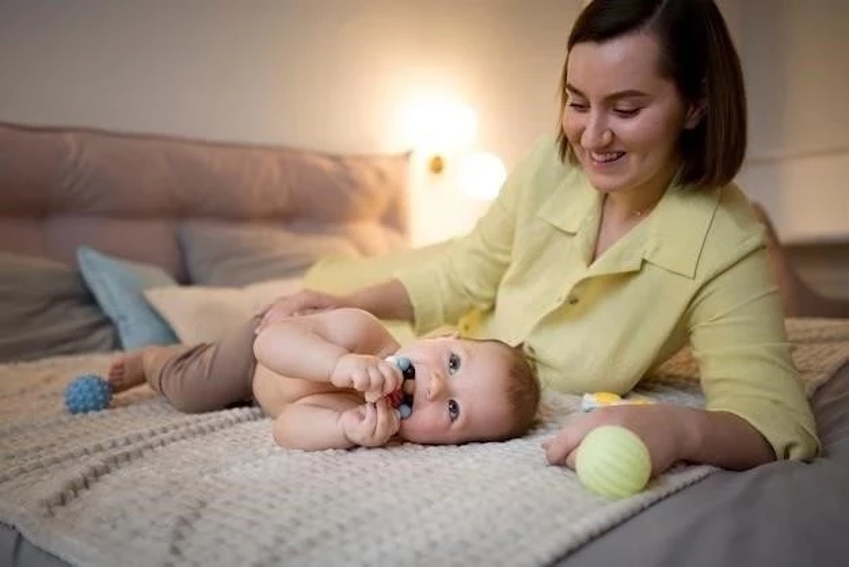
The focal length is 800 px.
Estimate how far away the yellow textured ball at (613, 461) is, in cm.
83.5
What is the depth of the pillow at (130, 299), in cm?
192.6
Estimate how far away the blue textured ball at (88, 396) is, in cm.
129.2
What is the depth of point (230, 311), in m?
1.883
